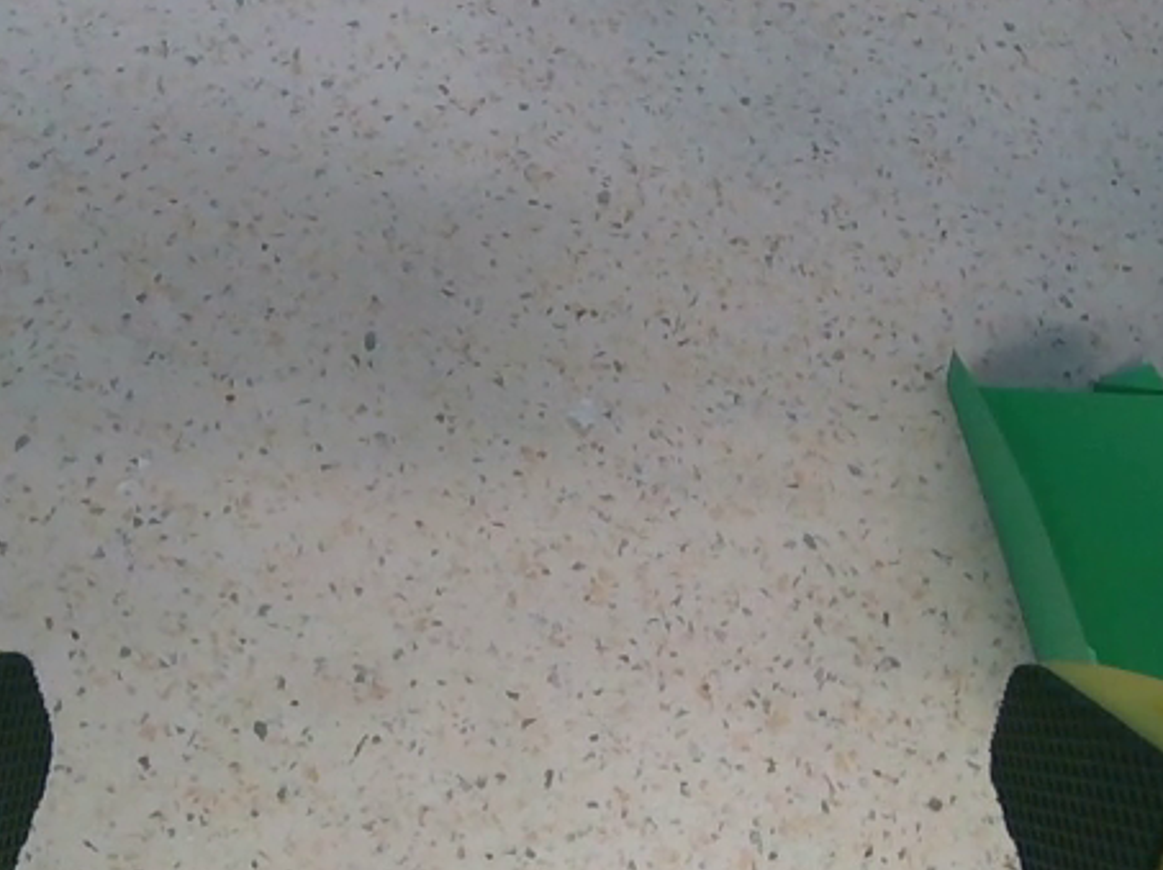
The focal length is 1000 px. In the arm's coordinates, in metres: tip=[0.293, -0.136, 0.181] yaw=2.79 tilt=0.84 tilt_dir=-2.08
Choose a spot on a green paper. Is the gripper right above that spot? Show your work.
Green paper: pixel (1141, 571)
Where the gripper would land: (401, 707)
Offset right in the picture: about 0.186 m
Offset up in the picture: about 0.034 m
Picture right, in the arm's axes = (cos(yaw), sin(yaw)) = (cos(2.79), sin(2.79)) = (-0.939, 0.344)
Picture up, in the arm's axes = (-sin(yaw), cos(yaw)) = (-0.344, -0.939)
Move = offset right * picture right + offset up * picture up = 0.186 * (-0.939, 0.344) + 0.034 * (-0.344, -0.939) = (-0.186, 0.032) m
New position = tip + move = (0.293, -0.136) + (-0.186, 0.032) = (0.107, -0.104) m
Distance to move = sqrt((-0.186)^2 + 0.032^2) = 0.189 m
Lined up (within 0.02 m)? 0.189 >= 0.02, so no
